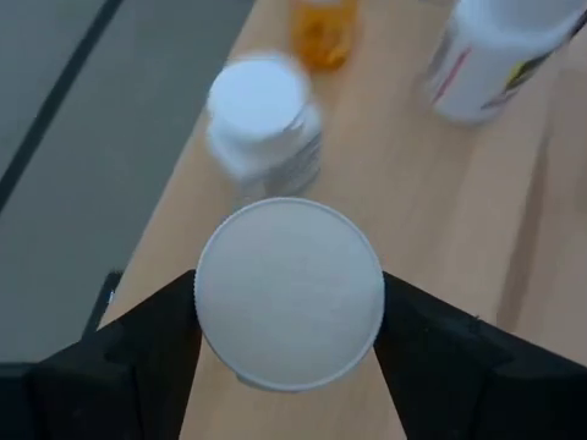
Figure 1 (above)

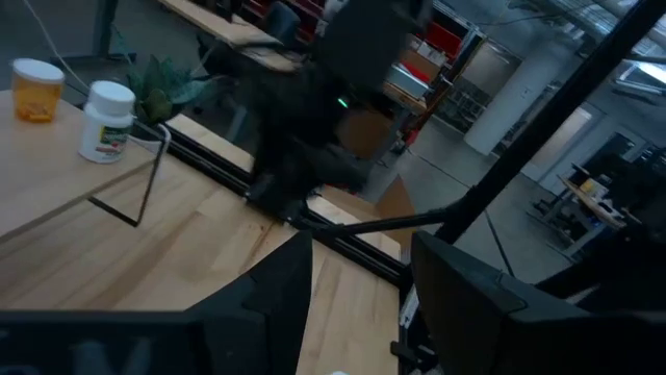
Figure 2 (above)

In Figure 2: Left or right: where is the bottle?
Left.
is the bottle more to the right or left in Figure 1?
Right.
